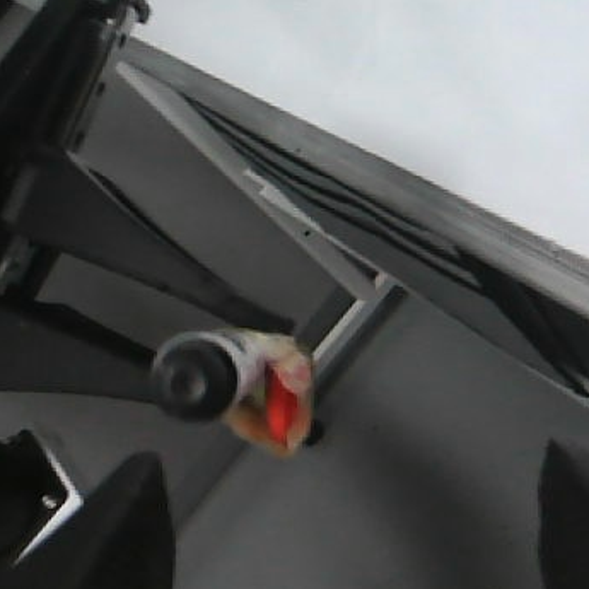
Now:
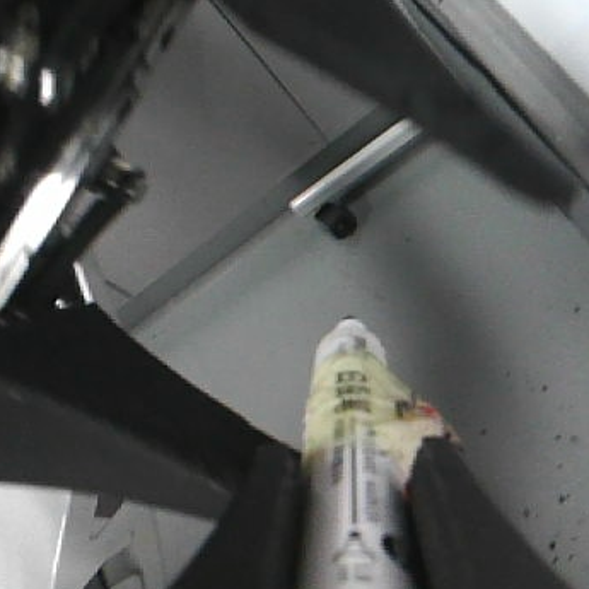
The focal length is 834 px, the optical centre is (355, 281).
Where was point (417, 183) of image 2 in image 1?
[371, 374]
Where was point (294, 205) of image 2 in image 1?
hidden
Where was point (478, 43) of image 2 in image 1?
[333, 166]
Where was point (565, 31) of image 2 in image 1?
[386, 134]
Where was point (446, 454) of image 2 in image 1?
on the gripper
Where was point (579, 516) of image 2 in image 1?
out of view
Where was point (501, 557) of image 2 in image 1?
on the gripper
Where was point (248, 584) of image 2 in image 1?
on the gripper
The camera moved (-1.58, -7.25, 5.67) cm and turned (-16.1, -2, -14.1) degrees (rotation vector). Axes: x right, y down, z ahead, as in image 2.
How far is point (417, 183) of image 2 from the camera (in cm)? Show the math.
Match in image 1: (371, 374)
Lens distortion: small
With the camera's turn undone = (371, 374) rotated by (16.1, 2, 14.1) degrees = (406, 145)
Shift in y = 145 - 183 = -38 px
Pixels from centre = 145 - 281 = -136 px
Depth = (focal length * move down - pixels from centre * move ahead) / shift = (834 * (-7.25) - (-136) * 5.67) / (-38) = (-6046.5 - (-771.12)) / (-38) = -5275.38 / (-38) = 138.8 cm
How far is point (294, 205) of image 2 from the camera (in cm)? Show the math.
Match in image 1: hidden, so can't triangulate
Depth by eye ~ 140.2 cm
